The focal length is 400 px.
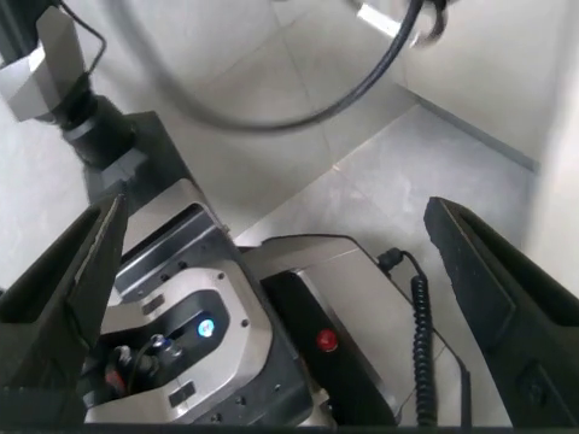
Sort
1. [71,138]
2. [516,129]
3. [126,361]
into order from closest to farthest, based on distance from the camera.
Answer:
[126,361] → [71,138] → [516,129]

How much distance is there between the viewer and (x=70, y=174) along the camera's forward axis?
71.2 centimetres

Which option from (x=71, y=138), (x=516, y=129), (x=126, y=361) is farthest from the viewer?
(x=516, y=129)

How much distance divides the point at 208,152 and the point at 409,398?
2.072 ft

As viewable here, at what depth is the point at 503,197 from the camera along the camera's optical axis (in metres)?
0.859

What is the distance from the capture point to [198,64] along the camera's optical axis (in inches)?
29.32

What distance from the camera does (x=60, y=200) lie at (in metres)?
0.744

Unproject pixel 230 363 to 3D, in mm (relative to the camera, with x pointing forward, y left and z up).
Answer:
(353, 54, -133)

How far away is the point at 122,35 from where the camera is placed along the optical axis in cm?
65.9

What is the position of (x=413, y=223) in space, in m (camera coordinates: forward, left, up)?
(0.980, -0.292, -0.016)

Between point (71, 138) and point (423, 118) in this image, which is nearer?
point (71, 138)

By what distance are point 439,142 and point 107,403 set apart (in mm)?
918

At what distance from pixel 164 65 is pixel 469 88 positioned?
0.607 metres

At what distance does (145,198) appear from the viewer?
1.672 ft

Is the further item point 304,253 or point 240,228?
point 240,228

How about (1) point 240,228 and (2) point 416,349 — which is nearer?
(2) point 416,349

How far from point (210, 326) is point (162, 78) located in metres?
0.535

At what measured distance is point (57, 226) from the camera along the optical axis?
767mm

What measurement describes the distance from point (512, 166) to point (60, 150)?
914 millimetres

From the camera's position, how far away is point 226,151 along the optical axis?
2.977 feet

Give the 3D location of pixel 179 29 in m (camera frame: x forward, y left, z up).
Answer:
(0.689, 0.199, 0.338)

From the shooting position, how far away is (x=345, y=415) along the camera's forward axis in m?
0.527

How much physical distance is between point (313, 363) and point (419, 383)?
0.474 feet
